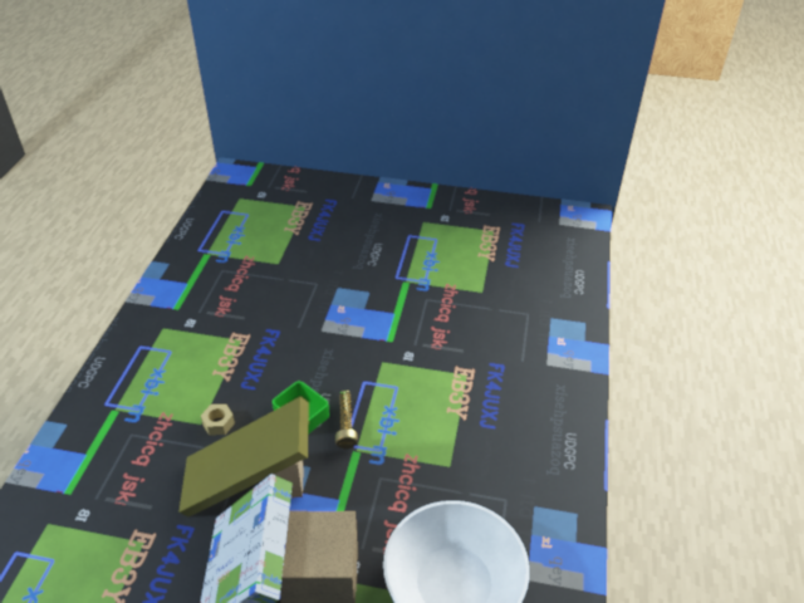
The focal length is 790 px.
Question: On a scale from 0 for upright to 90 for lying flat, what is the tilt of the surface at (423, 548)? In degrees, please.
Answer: ~57°

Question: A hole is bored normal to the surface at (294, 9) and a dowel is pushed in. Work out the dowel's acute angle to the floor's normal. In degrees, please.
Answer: ~90°

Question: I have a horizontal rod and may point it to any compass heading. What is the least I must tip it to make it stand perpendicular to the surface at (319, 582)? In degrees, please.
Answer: ~2°

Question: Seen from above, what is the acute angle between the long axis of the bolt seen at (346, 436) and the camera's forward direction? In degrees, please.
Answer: ~5°

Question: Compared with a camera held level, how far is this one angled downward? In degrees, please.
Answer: ~43°

